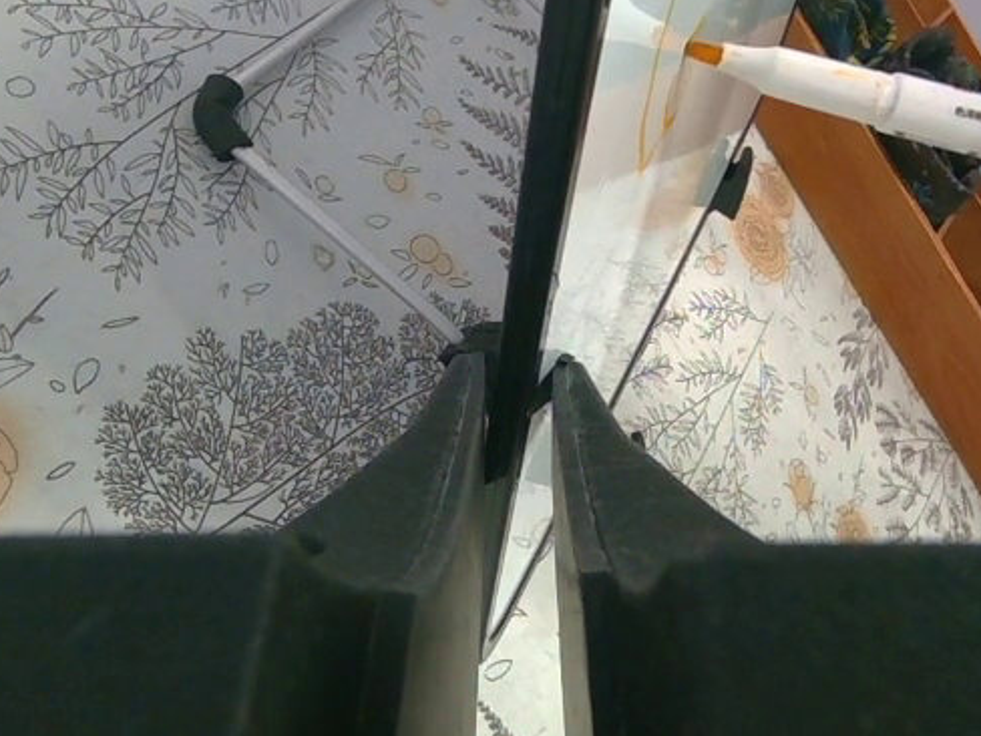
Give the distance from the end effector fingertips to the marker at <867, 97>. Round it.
3 inches
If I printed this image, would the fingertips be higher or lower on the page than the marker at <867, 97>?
lower
